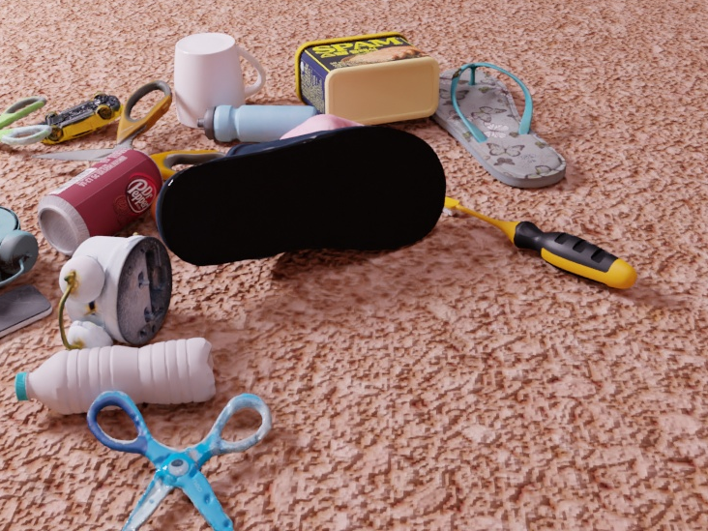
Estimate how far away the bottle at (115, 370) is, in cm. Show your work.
Edges: (15, 387), (212, 368)
Real span parallel to the image plane ≈ 13.8 cm
Apparent span = sqrt((212 - 15)^2 + (387 - 368)^2) = 198 px
Focal length ≈ 890 px
Depth = focal length * real span / apparent span = 890 * 13.8 / 198 = 62.0 cm
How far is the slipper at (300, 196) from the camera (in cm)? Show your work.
Edges: (156, 207), (445, 181)
Real span parallel to the image plane ≈ 25.0 cm
Apparent span = sqrt((445 - 156)^2 + (207 - 181)^2) = 290 px
Depth = focal length * real span / apparent span = 890 * 25.0 / 290 = 76.7 cm
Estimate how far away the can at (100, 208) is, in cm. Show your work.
Edges: (44, 237), (156, 164)
Real span parallel to the image plane ≈ 12.2 cm
Apparent span = sqrt((156 - 44)^2 + (237 - 164)^2) = 134 px
Depth = focal length * real span / apparent span = 890 * 12.2 / 134 = 81.0 cm
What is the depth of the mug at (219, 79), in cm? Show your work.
Edges: (197, 33), (197, 127)
Real span parallel to the image plane ≈ 10.8 cm
Apparent span = 127 - 33 = 94 px
Depth = focal length * real span / apparent span = 890 * 10.8 / 94 = 102.3 cm
